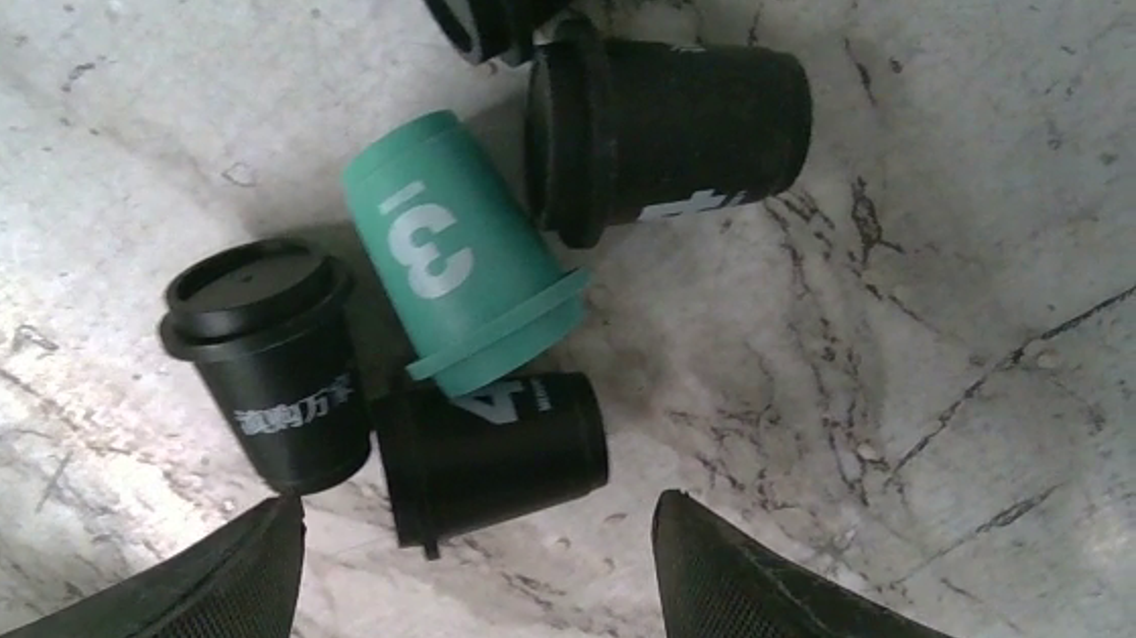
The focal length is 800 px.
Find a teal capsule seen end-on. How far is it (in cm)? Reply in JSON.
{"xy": [482, 297], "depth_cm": 13.2}
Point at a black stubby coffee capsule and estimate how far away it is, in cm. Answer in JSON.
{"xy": [511, 450], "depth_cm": 14.7}
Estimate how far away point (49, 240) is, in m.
0.163
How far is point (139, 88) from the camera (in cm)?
15.1
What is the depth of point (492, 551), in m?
0.186
